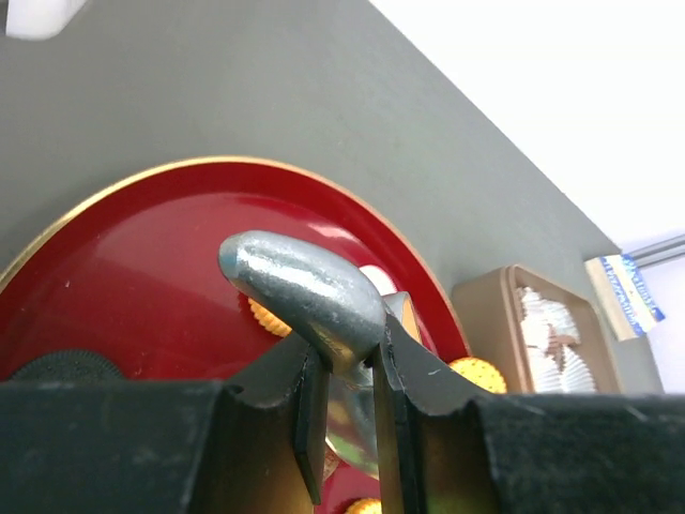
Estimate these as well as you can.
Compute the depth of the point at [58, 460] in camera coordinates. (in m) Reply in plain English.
The point at [58, 460] sits 0.031 m from the camera.

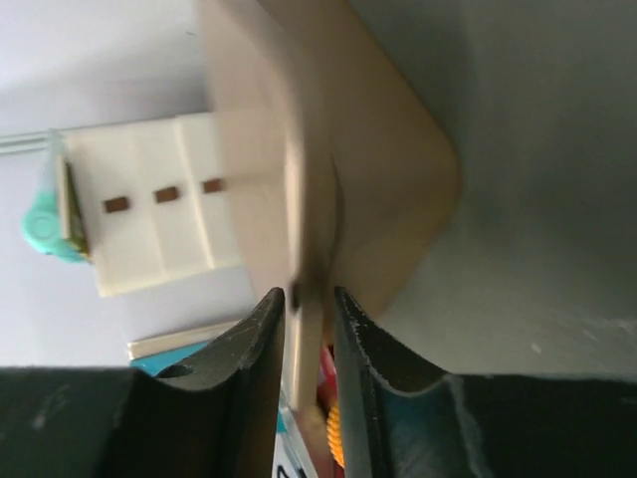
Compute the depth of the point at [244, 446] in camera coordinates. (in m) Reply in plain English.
The point at [244, 446] sits 0.061 m from the camera.

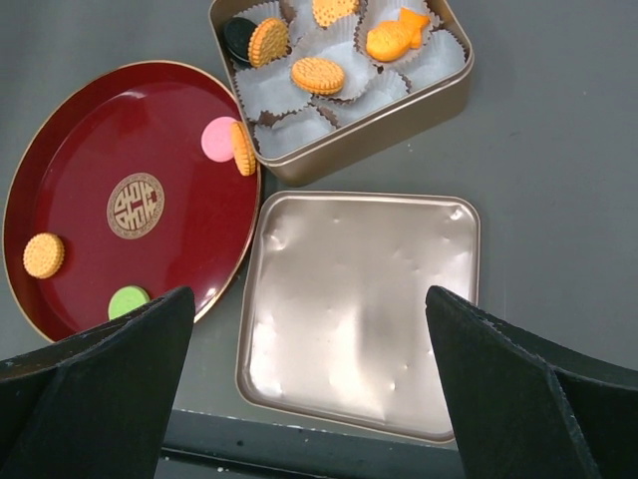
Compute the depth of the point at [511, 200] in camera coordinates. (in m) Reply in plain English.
The point at [511, 200] sits 0.304 m from the camera.

